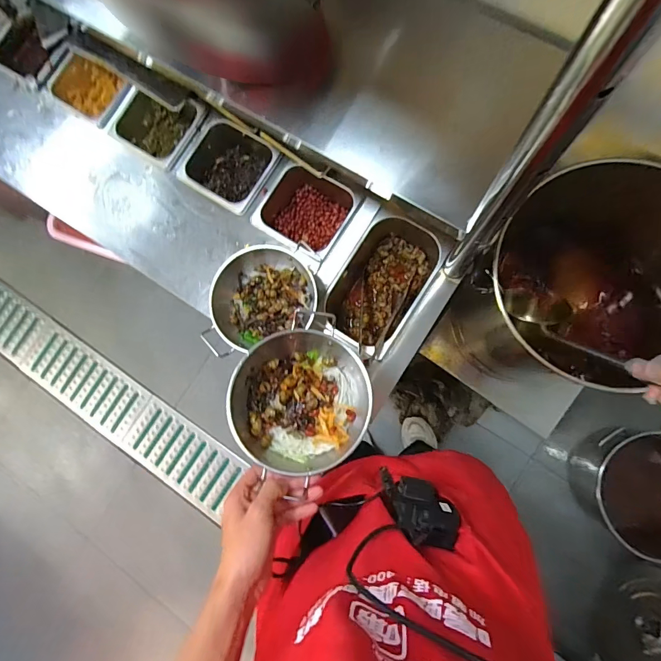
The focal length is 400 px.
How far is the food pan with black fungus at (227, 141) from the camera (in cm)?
81.6
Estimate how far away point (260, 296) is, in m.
0.666
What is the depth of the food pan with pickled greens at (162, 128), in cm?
85.1
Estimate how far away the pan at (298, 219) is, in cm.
78.6
